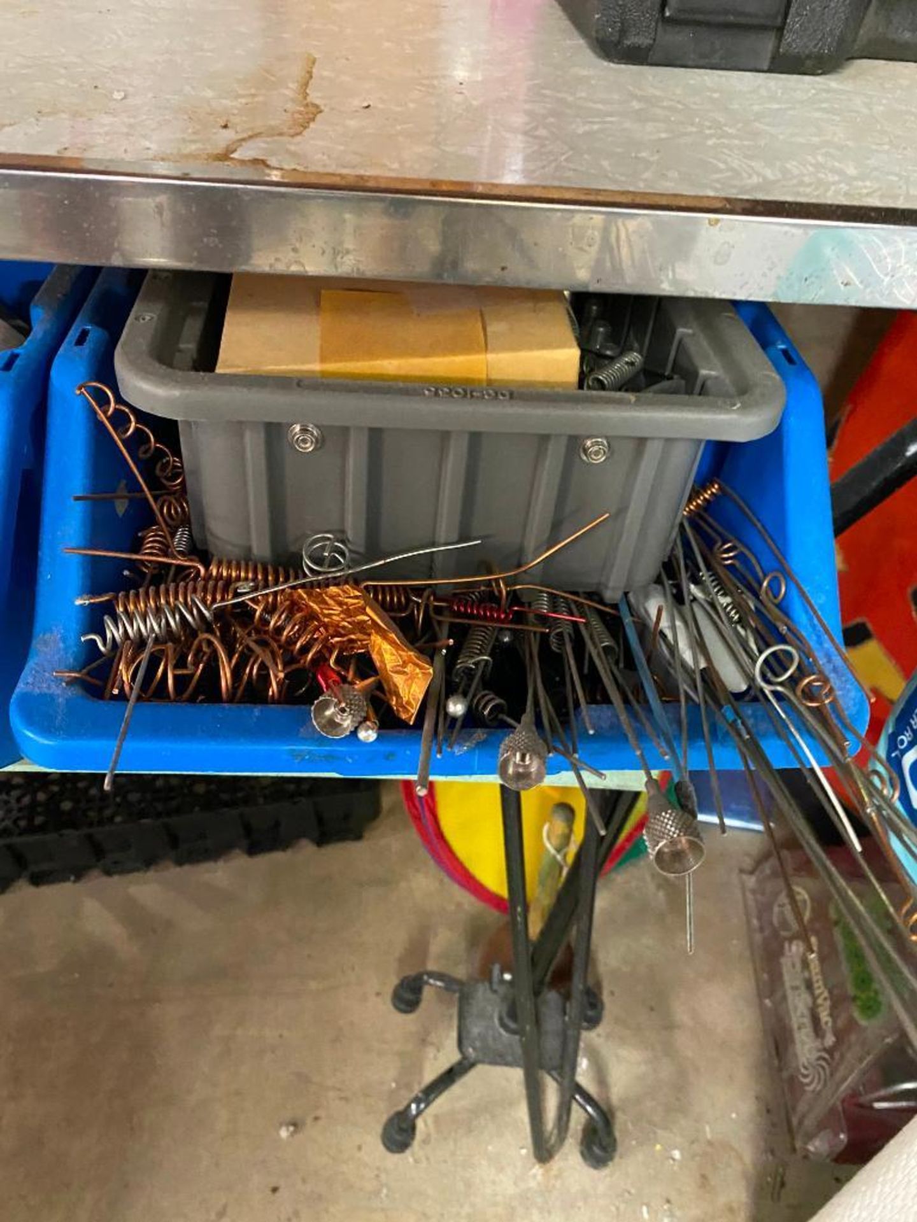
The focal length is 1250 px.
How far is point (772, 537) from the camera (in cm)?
53.4
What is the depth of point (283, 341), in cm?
47.3
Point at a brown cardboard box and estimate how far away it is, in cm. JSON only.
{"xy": [397, 333], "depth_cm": 48.2}
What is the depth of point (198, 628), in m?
0.487
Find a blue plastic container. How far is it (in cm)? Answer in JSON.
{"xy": [288, 730], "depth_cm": 45.5}
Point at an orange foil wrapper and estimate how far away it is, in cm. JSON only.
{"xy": [372, 641], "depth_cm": 47.7}
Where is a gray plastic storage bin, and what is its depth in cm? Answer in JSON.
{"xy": [447, 443], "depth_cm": 46.9}
